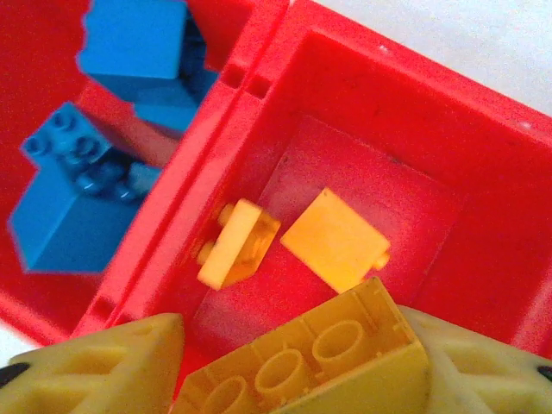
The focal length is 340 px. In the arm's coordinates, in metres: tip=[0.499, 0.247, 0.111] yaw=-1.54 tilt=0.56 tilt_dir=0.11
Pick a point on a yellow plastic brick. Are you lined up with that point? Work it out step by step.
Yellow plastic brick: pixel (362, 332)
Where the gripper would land: (279, 328)
Error right in the picture ≈ 0.019 m
Error up in the picture ≈ 0.004 m
Picture right, in the arm's axes = (cos(yaw), sin(yaw)) = (cos(-1.54), sin(-1.54)) = (0.031, -1.000)
Picture up, in the arm's axes = (-sin(yaw), cos(yaw)) = (1.000, 0.031)
Move = error right * picture right + error up * picture up = 0.019 * (0.031, -1.000) + 0.004 * (1.000, 0.031) = (0.005, -0.019) m
New position = tip + move = (0.499, 0.247) + (0.005, -0.019) = (0.504, 0.228) m
Length of the move = sqrt(0.005^2 + (-0.019)^2) = 0.01965 m
Lined up (within 0.02 m)? 0.01965 < 0.02, so yes
